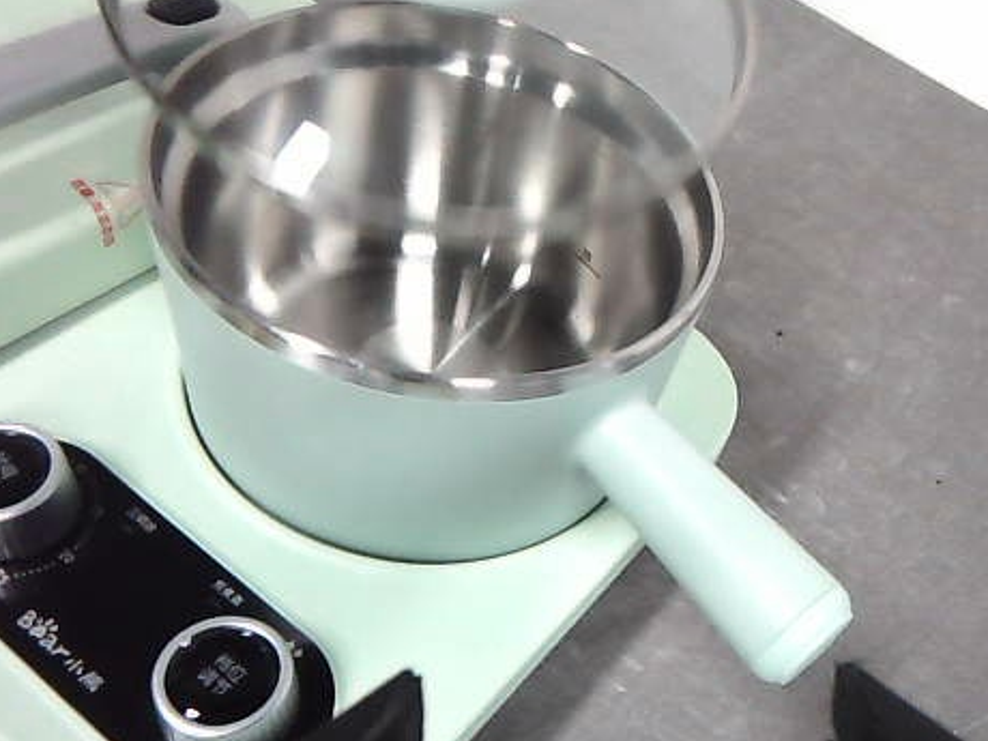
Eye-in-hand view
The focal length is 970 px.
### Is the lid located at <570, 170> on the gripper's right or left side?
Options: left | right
left

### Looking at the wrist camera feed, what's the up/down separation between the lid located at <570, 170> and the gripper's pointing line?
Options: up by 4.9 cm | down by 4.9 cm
up by 4.9 cm

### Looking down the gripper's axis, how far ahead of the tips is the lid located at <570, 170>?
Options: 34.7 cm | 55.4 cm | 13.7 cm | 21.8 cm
21.8 cm

